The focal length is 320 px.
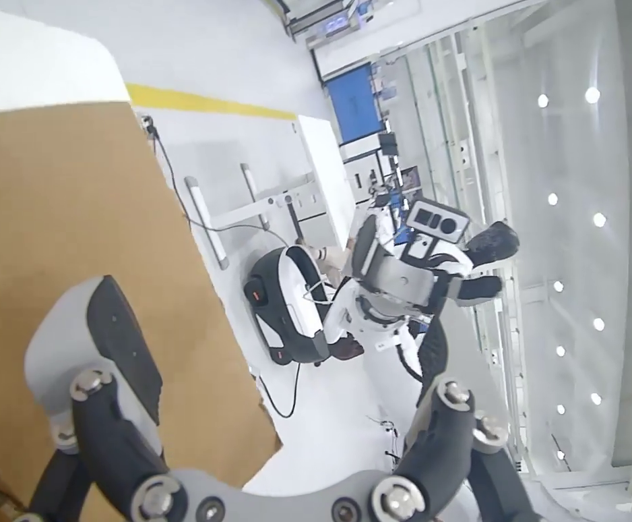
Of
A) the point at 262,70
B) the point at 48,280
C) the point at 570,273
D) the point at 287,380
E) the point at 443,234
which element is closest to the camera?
the point at 48,280

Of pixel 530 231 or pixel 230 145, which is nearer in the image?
pixel 230 145

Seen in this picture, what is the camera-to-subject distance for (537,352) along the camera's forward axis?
6.359 meters

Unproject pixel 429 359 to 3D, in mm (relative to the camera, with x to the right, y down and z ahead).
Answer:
(36, 31, 105)

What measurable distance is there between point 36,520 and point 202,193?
1815 millimetres

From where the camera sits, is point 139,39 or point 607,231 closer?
point 139,39

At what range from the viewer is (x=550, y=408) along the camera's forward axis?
649.6 cm

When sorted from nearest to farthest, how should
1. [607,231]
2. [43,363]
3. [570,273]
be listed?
[43,363]
[607,231]
[570,273]

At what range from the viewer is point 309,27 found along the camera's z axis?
4767 millimetres

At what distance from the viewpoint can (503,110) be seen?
5.742 m

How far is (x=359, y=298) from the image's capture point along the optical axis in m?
0.398

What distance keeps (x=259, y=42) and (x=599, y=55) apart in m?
4.154

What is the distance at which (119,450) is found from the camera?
0.197 ft

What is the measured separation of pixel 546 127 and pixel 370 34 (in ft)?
10.385

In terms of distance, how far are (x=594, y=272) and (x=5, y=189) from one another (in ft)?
22.874

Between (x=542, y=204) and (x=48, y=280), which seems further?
(x=542, y=204)

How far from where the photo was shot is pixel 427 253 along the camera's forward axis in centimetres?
40.2

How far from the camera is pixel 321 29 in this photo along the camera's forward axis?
4.853 metres

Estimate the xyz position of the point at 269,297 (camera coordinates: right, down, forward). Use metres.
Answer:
(-0.256, 0.204, 1.770)

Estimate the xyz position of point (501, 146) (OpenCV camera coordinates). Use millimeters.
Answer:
(3177, -1959, 5945)

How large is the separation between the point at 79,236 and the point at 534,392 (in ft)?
26.940

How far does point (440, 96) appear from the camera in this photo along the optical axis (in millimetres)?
5790

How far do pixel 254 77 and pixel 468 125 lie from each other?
4.419m
